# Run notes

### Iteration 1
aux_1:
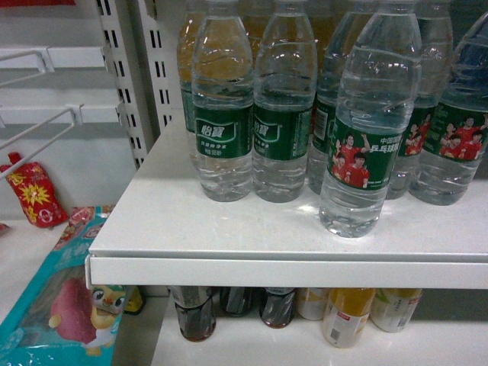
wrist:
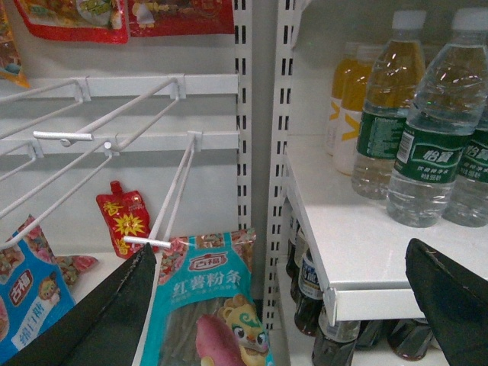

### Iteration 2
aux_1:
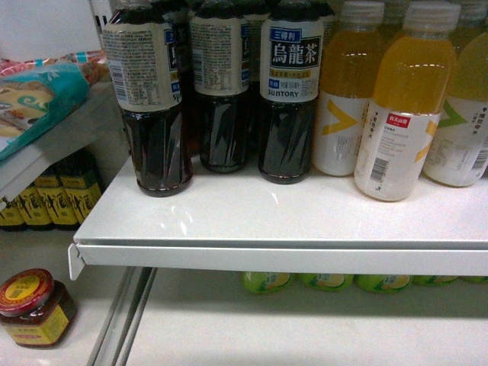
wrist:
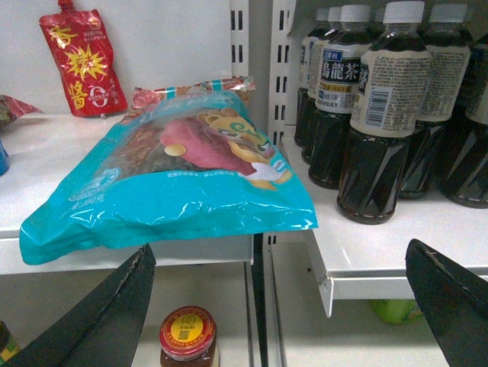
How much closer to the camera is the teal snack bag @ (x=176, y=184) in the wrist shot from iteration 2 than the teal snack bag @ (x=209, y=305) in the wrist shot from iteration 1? 26.2 centimeters
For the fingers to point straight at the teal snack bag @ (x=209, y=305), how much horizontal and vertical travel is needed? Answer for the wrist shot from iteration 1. 7.7 centimeters left, 34.1 centimeters down
